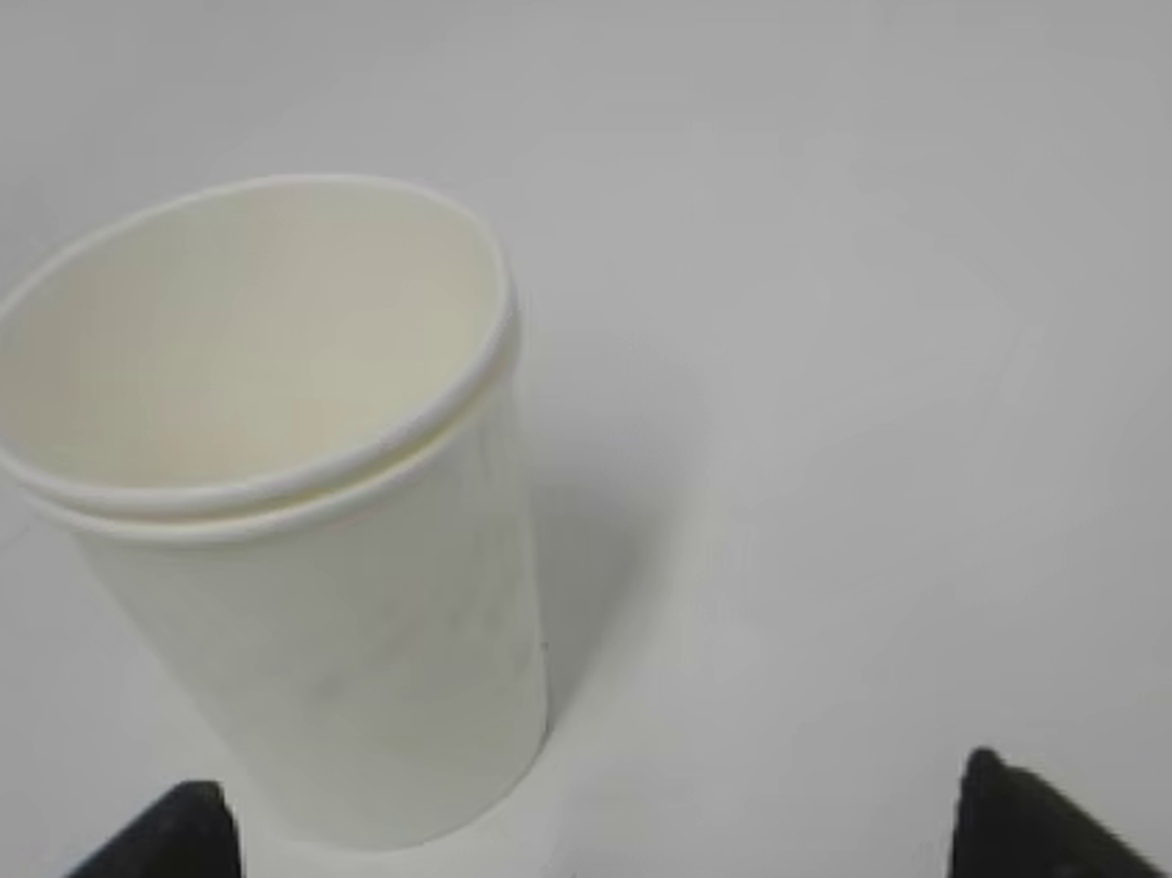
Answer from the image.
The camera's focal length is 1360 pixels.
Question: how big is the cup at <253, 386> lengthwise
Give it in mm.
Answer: 101 mm.

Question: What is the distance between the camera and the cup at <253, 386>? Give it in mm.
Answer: 226 mm.

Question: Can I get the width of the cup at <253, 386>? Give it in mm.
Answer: 64 mm.

